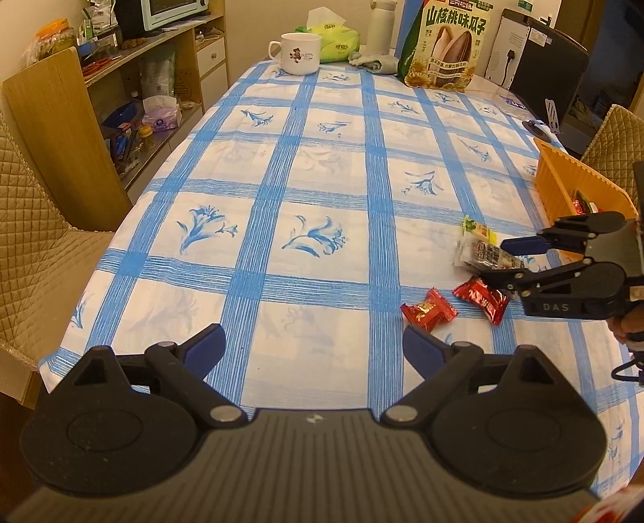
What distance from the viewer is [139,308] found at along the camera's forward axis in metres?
0.227

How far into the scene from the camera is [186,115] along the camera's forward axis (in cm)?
101.7

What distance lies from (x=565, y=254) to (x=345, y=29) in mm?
669

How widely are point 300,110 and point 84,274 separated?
0.637 metres

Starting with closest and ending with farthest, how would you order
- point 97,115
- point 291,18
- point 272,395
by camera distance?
point 272,395 → point 97,115 → point 291,18

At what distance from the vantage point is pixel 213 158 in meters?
0.353

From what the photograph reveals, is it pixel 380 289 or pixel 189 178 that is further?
pixel 189 178

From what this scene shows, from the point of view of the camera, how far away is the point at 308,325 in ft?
0.758

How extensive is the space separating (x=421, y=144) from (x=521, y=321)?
28.7cm

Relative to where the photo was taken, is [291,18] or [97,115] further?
[291,18]

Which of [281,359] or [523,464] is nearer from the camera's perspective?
[523,464]

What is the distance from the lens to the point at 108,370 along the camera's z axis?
0.068 metres

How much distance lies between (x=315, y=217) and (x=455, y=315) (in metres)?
0.163

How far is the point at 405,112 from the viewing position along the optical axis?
1.545ft

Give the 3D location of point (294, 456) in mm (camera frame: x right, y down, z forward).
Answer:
(-4, 38, 48)

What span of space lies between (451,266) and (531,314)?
0.101m

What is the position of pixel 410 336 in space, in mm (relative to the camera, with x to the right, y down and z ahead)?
(42, 36, 123)

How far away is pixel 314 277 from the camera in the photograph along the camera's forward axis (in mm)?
258

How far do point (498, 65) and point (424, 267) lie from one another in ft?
3.934

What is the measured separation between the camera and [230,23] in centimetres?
105.2

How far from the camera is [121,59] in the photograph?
56.1 centimetres

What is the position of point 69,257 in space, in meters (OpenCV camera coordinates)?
(-0.663, 0.009, 0.614)

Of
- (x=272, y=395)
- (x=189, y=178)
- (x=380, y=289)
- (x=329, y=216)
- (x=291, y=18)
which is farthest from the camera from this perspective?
(x=291, y=18)
